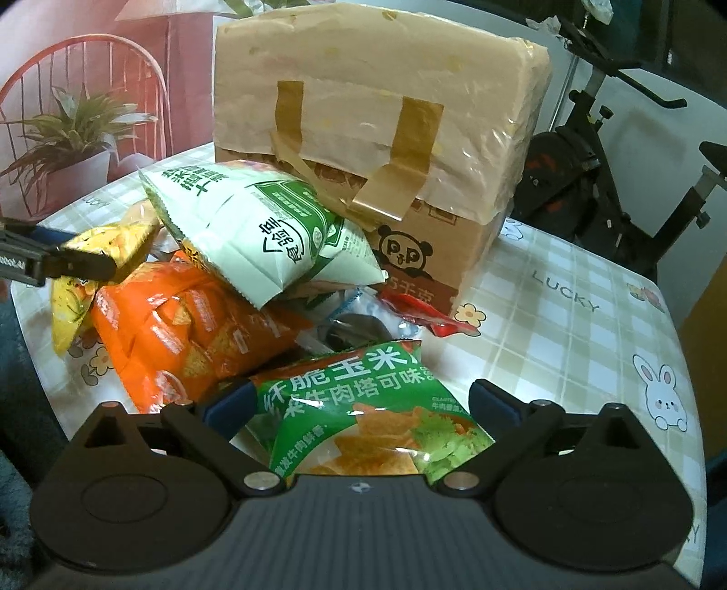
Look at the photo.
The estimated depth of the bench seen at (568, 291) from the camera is 33.3 centimetres.
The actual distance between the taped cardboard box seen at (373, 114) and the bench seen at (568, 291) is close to 28.7 centimetres.
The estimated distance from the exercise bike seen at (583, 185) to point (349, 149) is 118.5 centimetres.
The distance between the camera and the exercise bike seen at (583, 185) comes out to 100.6 centimetres.
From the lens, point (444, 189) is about 21.0 centimetres away.
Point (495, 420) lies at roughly 10.0 centimetres from the camera.
